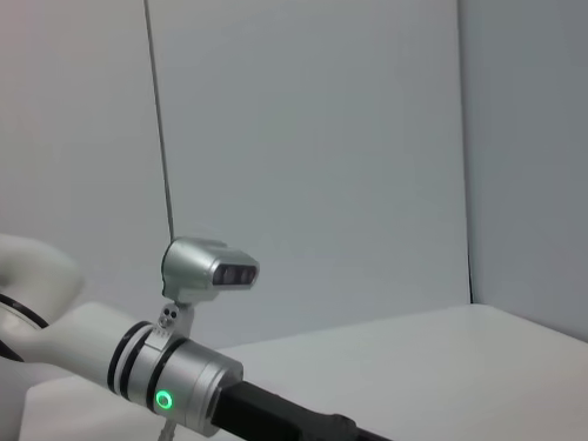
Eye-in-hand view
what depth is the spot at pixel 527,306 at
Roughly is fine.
35 inches

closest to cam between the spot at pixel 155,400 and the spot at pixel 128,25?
the spot at pixel 155,400

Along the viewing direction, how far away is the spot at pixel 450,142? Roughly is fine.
37 inches

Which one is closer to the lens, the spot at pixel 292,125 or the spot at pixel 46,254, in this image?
the spot at pixel 46,254

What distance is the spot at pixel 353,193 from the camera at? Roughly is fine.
36 inches

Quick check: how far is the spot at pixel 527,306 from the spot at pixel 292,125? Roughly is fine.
15 inches

